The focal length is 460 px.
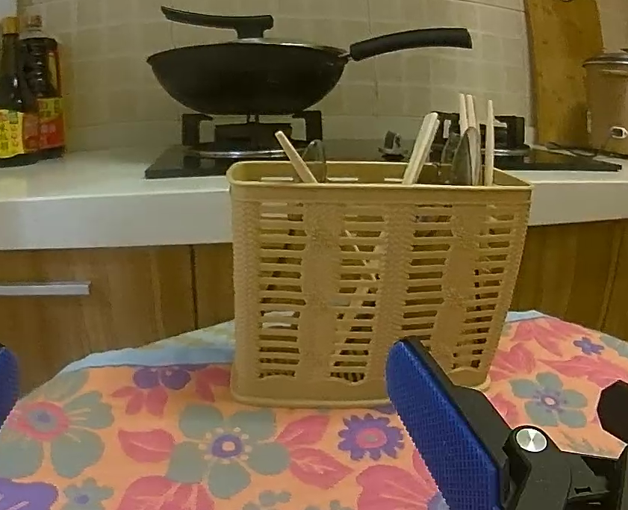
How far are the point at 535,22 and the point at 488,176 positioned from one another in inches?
40.79

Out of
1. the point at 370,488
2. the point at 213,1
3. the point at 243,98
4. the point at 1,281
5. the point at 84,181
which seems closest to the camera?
the point at 370,488

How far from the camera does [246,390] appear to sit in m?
0.285

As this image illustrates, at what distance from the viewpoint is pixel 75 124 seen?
87.2 centimetres

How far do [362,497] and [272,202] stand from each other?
16.4cm

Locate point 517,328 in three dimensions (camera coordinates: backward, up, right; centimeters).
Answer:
(-38.7, -6.7, 18.9)

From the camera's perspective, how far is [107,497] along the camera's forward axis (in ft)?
0.636

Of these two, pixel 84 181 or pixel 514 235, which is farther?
pixel 84 181

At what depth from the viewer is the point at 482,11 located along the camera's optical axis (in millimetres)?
1012

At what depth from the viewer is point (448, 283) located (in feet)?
0.884

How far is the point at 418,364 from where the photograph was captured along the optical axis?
106mm

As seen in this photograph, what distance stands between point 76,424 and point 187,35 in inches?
34.19

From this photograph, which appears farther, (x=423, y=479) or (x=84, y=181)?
(x=84, y=181)

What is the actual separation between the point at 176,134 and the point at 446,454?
0.955 meters

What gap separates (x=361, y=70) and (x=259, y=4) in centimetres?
27.3

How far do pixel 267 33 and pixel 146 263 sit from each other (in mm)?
699

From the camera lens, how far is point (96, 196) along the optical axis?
0.380 m

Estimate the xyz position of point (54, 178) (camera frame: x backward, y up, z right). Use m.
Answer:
(-0.484, 0.091, -0.310)

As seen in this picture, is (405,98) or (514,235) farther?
(405,98)

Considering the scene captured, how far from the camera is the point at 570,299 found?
578 millimetres

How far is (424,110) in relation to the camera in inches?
41.30

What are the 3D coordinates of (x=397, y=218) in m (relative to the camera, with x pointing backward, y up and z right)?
(-0.248, 0.019, 0.046)

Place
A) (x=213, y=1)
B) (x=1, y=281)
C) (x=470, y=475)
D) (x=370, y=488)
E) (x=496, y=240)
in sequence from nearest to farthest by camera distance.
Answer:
(x=470, y=475)
(x=370, y=488)
(x=496, y=240)
(x=1, y=281)
(x=213, y=1)
